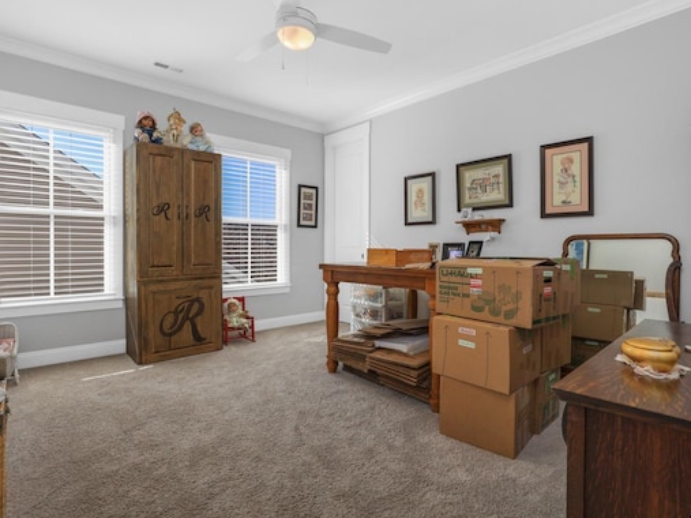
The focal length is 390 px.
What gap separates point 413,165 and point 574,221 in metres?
1.88

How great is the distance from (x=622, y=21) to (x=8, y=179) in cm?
517

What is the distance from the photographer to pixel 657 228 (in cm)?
272

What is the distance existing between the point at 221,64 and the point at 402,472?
3.79 m

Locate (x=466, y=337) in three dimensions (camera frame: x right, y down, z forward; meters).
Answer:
(0.64, 0.41, 2.02)

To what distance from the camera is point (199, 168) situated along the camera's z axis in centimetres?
406

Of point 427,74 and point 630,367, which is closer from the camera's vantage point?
point 630,367

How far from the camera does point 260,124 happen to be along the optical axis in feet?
16.6

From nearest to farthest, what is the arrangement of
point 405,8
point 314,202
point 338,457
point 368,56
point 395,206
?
point 338,457 < point 405,8 < point 368,56 < point 395,206 < point 314,202

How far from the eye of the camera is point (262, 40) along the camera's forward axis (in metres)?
2.56

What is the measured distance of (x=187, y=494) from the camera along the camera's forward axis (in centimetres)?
177

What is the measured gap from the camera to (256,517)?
5.24 ft

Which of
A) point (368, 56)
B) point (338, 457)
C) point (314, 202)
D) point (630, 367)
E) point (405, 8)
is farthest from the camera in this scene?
point (314, 202)

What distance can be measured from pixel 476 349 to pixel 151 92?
162 inches

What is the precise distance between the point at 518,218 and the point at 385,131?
2.07 m

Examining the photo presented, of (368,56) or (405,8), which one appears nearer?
(405,8)

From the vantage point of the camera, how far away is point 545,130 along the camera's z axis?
3323mm

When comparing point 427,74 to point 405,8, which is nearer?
point 405,8

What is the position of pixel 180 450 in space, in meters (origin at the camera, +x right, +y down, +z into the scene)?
(-0.86, 1.01, 2.14)

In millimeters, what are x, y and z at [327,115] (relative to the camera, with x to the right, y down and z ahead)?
(-218, -1913, 5249)

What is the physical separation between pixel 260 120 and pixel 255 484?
14.1 feet

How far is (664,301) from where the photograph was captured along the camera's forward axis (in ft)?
8.76

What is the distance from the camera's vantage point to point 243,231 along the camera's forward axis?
16.5 feet
